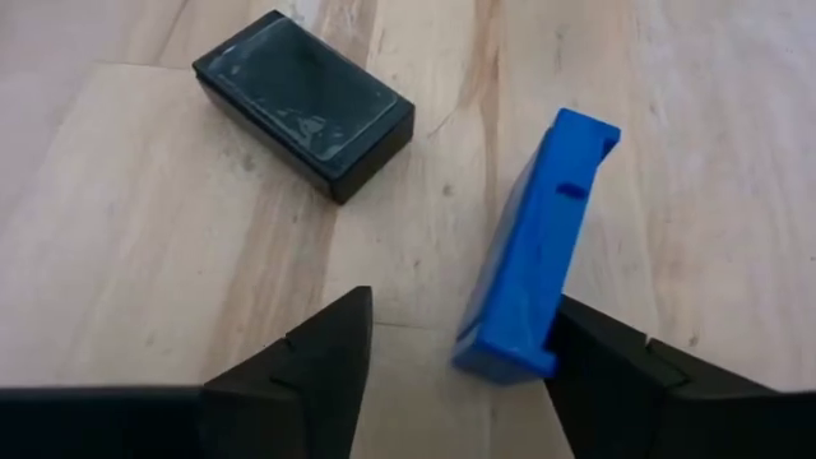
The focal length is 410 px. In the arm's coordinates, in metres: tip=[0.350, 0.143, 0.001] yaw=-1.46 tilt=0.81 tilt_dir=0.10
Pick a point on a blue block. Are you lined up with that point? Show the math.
Blue block: at (536, 249)
Where the gripper would land if lowered straight down: (450, 303)
Offset right in the picture ≈ 0.013 m
Offset up in the picture ≈ 0.000 m
Picture right, in the arm's axes = (cos(yaw), sin(yaw)) = (cos(-1.46), sin(-1.46)) = (0.111, -0.994)
Picture up, in the arm's axes = (-sin(yaw), cos(yaw)) = (0.994, 0.111)
Move = offset right * picture right + offset up * picture up = 0.013 * (0.111, -0.994) + 0.000 * (0.994, 0.111) = (0.001, -0.013) m
Target = tip + move = (0.350, 0.143) + (0.001, -0.013) = (0.351, 0.130) m
Distance to move = sqrt(0.001^2 + (-0.013)^2) = 0.013 m
Lined up (within 0.02 m)? 0.013 < 0.02, so yes
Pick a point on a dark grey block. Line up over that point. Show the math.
Dark grey block: at (306, 103)
Where the gripper would land if lowered straight down: (450, 303)
Offset right in the picture ≈ -0.040 m
Offset up in the picture ≈ 0.050 m
Picture right, in the arm's axes = (cos(yaw), sin(yaw)) = (cos(-1.46), sin(-1.46)) = (0.111, -0.994)
Picture up, in the arm's axes = (-sin(yaw), cos(yaw)) = (0.994, 0.111)
Move = offset right * picture right + offset up * picture up = -0.040 * (0.111, -0.994) + 0.050 * (0.994, 0.111) = (0.045, 0.045) m
Target = tip + move = (0.350, 0.143) + (0.045, 0.045) = (0.395, 0.188) m
Distance to move = sqrt(0.045^2 + 0.045^2) = 0.064 m
Lined up before moving (within 0.02 m)? 0.064 >= 0.02, so no
